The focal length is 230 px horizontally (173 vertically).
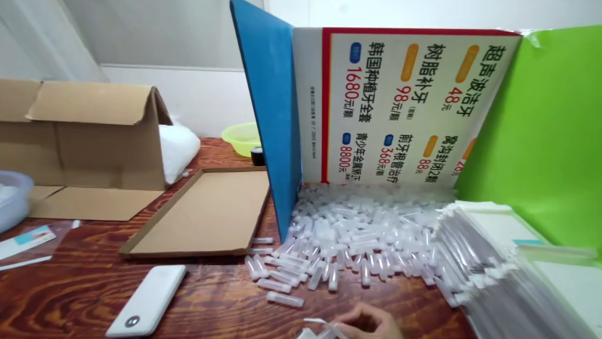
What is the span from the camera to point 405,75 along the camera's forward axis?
0.51 metres

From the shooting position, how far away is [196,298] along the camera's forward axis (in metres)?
0.49

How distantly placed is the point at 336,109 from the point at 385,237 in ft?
1.52

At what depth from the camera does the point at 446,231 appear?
1.676ft

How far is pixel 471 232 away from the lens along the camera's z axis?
0.43m

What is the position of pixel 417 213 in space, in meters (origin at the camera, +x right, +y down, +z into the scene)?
(0.334, 0.164, 0.618)

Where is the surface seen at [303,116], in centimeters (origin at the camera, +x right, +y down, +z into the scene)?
(1.0, -19.7, 63.7)

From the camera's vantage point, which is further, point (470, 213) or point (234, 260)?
point (234, 260)

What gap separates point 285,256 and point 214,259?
0.555ft

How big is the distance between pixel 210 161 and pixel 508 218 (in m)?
1.04

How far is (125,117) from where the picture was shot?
72.4 cm

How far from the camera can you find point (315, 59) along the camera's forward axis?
1.712ft

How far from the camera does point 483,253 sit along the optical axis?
1.267ft

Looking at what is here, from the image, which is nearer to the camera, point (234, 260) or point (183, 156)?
point (234, 260)

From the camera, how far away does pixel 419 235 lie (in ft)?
1.84

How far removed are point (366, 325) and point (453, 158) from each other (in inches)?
24.20

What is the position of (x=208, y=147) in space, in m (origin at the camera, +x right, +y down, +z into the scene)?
(-0.444, -0.143, 1.172)

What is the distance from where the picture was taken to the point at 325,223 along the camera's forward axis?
621 millimetres

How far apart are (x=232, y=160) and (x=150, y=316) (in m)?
0.74

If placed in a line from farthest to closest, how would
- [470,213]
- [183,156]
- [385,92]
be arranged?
[183,156] > [385,92] > [470,213]

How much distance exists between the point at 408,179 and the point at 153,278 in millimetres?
756

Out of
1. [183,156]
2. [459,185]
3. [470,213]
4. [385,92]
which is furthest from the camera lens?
[183,156]
